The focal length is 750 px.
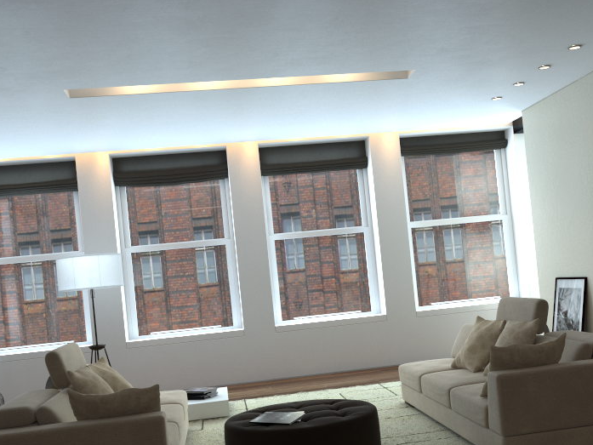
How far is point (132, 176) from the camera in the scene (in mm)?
9671

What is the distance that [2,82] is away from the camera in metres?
6.00

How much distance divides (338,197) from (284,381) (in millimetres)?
2548

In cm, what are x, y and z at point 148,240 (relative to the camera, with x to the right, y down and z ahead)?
(-190, 23, 979)

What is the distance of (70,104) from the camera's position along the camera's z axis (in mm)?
6853

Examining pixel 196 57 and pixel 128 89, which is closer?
pixel 196 57

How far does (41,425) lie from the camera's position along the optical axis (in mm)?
4261

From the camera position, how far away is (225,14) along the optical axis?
493 centimetres

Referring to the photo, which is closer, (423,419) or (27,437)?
(27,437)

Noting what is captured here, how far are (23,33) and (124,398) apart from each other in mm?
2427

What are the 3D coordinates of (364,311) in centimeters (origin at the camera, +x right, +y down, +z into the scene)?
(91, 119, 997)

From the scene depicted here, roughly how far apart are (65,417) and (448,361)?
353cm

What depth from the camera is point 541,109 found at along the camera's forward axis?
27.9 feet

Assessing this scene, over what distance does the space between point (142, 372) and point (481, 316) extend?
441cm

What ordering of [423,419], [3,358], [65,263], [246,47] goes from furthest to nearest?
[3,358] → [65,263] → [423,419] → [246,47]

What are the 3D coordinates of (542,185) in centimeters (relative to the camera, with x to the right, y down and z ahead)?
(284, -43, 862)

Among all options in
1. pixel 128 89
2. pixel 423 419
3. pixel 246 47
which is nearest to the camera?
pixel 246 47

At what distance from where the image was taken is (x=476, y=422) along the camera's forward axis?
4822 mm

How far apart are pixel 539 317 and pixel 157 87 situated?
3763mm

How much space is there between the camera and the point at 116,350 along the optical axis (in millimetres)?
9278

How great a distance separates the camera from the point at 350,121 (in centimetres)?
873

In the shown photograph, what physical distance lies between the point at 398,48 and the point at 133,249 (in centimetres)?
500

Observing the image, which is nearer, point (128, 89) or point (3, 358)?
point (128, 89)
